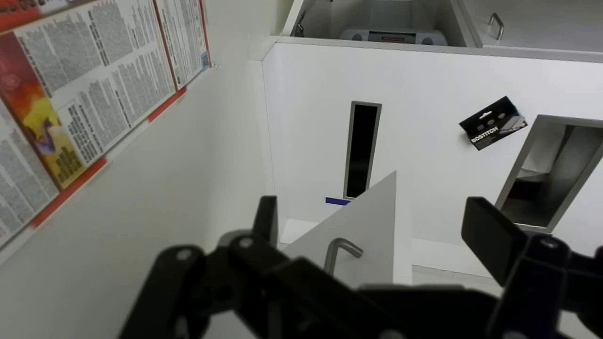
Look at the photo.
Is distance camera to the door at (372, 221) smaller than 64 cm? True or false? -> True.
